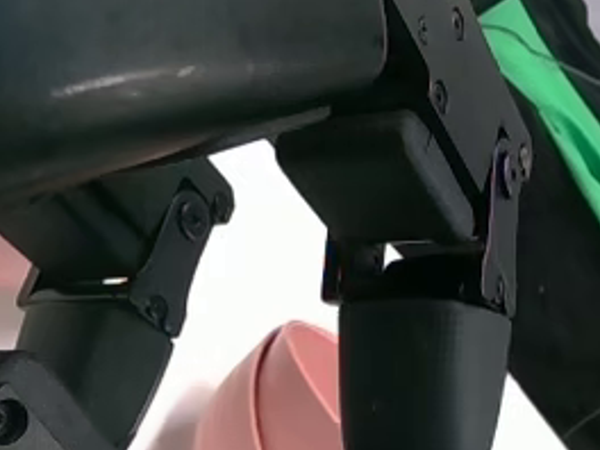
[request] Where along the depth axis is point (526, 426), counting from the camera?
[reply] approximately 648 mm
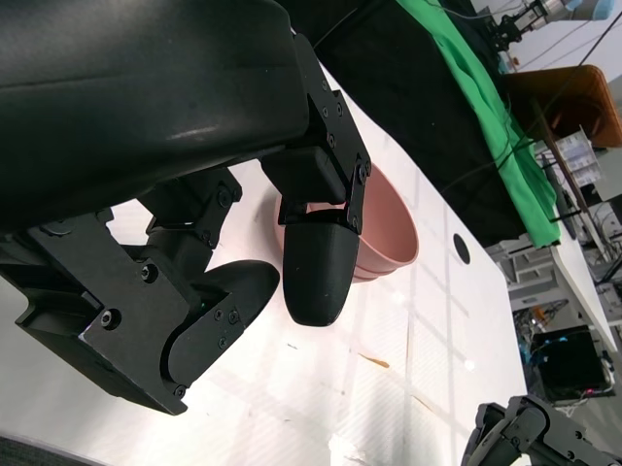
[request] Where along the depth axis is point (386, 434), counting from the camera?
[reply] approximately 342 mm
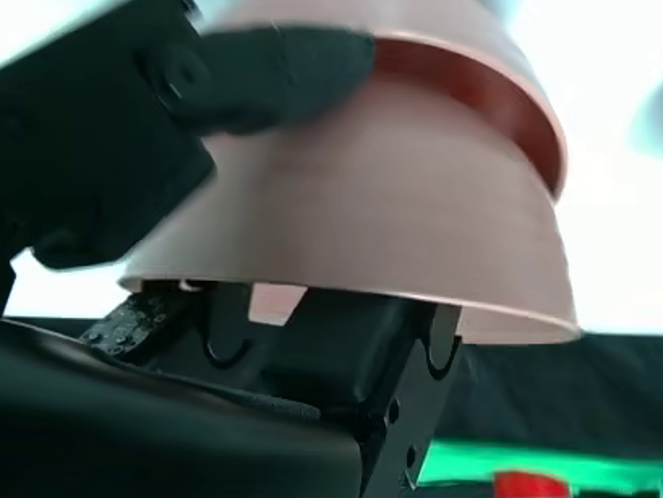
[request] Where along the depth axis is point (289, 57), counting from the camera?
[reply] approximately 109 mm
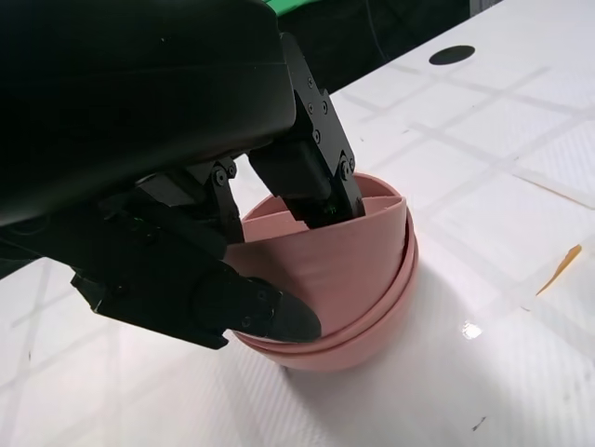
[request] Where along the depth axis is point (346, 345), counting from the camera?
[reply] approximately 174 mm
